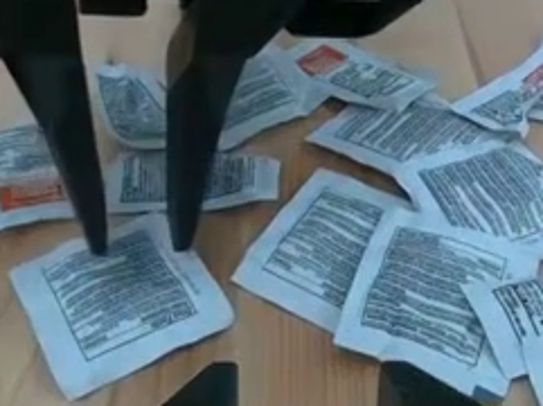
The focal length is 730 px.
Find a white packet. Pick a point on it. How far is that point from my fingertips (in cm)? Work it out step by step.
Where the fingertips would meet: pixel (313, 400), depth ≈ 11.0 cm
White packet: pixel (118, 307), depth ≈ 21.5 cm
Ahead = object depth − fingertip depth = 21.5 − 11.0 = 10.5 cm
Right of the fingertips ≈ -4.8 cm
Down from the fingertips ≈ -0.9 cm
Straight-line distance = √(ahead² + right² + down²) = √(10.5² + (-4.8)² + (-0.9)²) = 11.6 cm
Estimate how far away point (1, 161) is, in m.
0.261
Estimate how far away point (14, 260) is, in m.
0.233
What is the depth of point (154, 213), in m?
0.241
